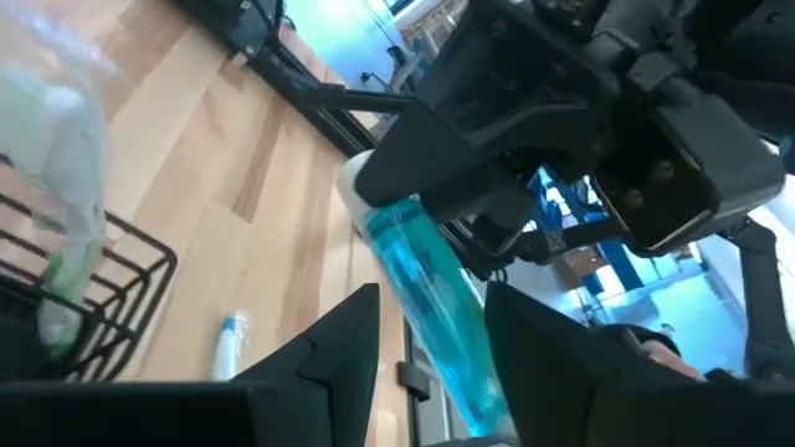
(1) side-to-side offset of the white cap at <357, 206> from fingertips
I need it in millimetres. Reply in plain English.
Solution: Centering the tool tip on the white cap at <357, 206> calls for a sideways translation of 24 mm to the left.
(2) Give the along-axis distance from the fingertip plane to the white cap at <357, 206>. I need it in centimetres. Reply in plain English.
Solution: Along the gripper's pointing direction, the white cap at <357, 206> lies ahead of the fingertips by 2.6 cm.
